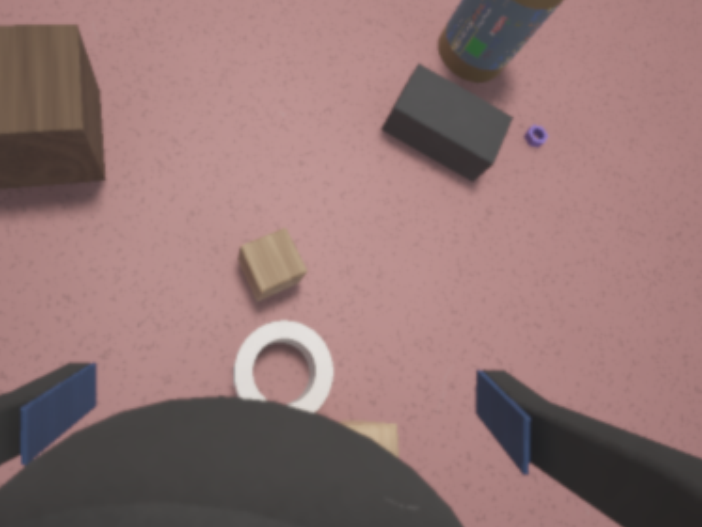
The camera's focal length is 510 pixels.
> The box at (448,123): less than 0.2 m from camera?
No
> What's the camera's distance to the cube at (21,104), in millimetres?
Somewhere near 215 mm.
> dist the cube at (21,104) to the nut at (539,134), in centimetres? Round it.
Roughly 31 cm.
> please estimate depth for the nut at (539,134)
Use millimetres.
The nut at (539,134) sits about 358 mm away.
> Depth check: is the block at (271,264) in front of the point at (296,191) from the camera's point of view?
Yes
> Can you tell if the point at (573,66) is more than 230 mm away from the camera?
Yes
